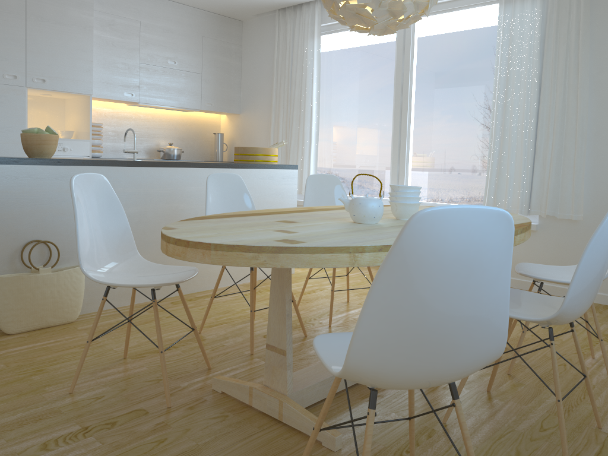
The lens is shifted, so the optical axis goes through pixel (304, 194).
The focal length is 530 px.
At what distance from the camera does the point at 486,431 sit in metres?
1.96

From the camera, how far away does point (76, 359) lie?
252cm

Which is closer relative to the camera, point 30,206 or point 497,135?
point 30,206

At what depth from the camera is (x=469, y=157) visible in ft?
15.3

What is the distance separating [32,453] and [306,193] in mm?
2199

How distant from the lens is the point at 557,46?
4010mm

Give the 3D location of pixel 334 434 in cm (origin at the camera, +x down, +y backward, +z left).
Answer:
(82, -180, -10)

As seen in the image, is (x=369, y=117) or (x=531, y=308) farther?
(x=369, y=117)

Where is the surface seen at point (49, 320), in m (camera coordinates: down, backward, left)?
(0.71, -2.95, 1.43)

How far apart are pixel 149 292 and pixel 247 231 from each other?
1963 millimetres

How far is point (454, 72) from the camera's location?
4.75 meters

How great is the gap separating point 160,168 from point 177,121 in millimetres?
2989

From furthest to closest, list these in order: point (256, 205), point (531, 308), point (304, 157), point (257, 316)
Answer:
point (304, 157) > point (256, 205) > point (257, 316) > point (531, 308)

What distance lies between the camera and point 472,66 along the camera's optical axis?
463 centimetres

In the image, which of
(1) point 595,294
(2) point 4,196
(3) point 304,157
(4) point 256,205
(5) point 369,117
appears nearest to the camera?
(1) point 595,294

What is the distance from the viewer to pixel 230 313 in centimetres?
334

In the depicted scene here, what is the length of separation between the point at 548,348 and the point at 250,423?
180cm

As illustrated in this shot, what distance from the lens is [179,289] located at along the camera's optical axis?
2.36m

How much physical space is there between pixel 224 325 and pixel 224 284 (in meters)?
0.94

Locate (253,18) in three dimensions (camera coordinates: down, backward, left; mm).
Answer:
(-2150, -6393, 618)

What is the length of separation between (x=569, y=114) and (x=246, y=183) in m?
2.52

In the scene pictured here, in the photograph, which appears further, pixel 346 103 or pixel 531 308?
pixel 346 103

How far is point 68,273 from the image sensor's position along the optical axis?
3.01 metres
